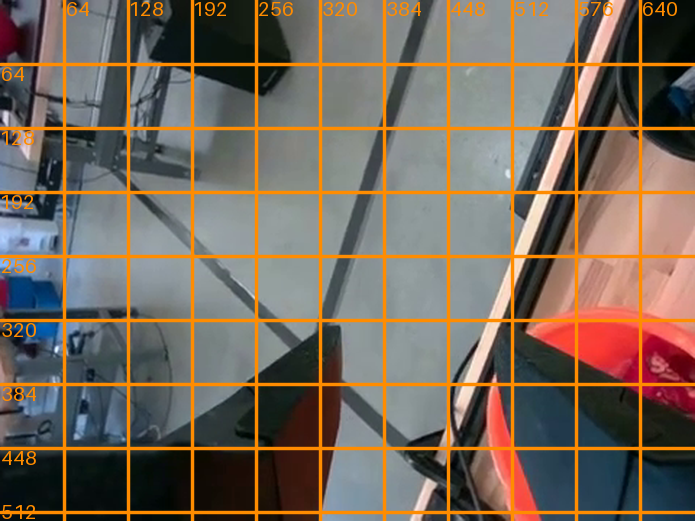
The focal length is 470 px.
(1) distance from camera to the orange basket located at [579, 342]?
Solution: 0.33 m
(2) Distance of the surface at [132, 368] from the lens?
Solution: 3.45 m
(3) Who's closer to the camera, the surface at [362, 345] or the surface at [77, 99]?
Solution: the surface at [362, 345]
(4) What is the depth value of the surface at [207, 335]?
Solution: 2.71 m
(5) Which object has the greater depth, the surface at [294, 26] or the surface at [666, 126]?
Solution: the surface at [294, 26]
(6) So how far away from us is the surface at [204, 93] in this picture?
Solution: 2.79 m
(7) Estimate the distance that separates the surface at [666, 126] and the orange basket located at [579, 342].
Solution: 0.18 m
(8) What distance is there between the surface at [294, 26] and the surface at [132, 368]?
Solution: 2.60 m
